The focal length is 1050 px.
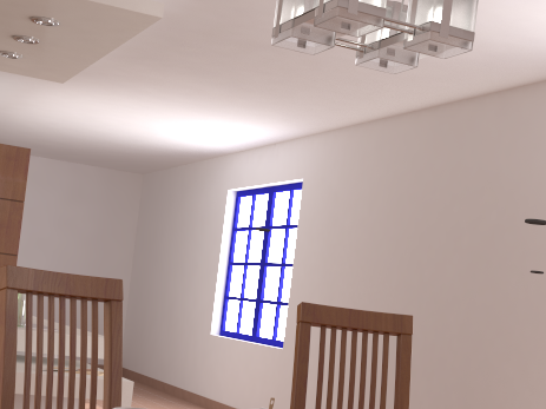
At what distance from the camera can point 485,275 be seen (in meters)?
6.20

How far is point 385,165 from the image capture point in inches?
296

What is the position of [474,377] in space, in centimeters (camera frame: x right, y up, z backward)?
(120, -103, -613)

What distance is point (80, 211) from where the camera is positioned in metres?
12.8

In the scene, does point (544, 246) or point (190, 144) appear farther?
point (190, 144)

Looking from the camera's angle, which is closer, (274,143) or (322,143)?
(322,143)

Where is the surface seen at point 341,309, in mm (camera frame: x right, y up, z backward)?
(190, -291, -2879)

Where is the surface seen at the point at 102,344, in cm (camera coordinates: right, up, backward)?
(-81, -67, -494)

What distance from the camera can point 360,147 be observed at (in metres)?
7.92

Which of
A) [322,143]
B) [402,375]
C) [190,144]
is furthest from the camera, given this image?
[190,144]

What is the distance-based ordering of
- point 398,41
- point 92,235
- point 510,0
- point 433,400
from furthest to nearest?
point 92,235, point 433,400, point 510,0, point 398,41

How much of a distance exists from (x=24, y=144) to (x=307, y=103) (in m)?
5.11

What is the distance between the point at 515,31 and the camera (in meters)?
5.11

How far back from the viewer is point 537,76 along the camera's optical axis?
19.4 feet

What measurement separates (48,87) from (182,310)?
12.0ft

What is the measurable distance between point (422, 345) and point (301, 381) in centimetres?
403

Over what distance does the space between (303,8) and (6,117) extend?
26.5 ft

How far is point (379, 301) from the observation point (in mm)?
7302

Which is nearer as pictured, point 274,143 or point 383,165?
point 383,165

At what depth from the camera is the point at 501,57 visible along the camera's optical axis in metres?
5.60

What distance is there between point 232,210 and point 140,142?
111 centimetres

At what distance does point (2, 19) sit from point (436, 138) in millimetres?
2891

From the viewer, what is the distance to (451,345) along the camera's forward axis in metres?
6.41
